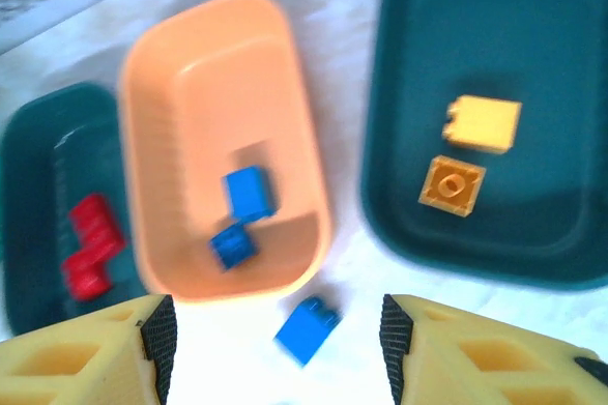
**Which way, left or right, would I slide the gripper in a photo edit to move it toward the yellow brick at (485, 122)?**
right

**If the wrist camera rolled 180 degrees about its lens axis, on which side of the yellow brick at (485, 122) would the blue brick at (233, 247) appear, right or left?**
right

